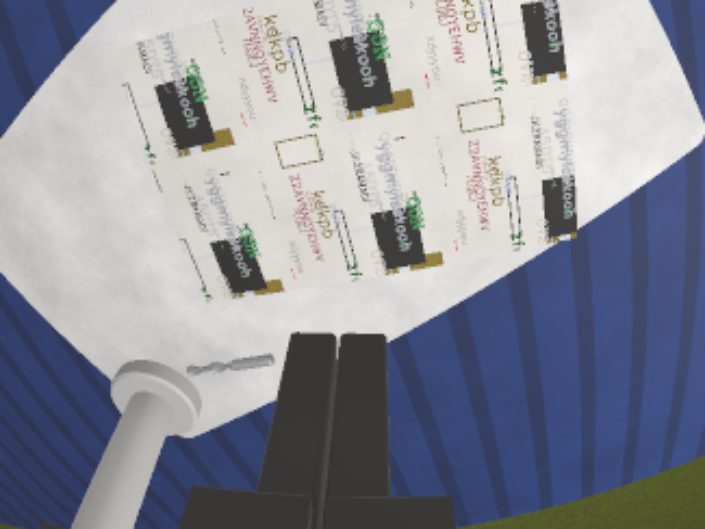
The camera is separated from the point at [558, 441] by 50.7 cm.
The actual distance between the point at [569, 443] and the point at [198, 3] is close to 53.6 cm.
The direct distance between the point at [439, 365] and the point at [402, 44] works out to 27.1 cm.
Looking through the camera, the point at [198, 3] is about 29.0 cm away.
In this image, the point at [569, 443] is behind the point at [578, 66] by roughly 20.8 cm.
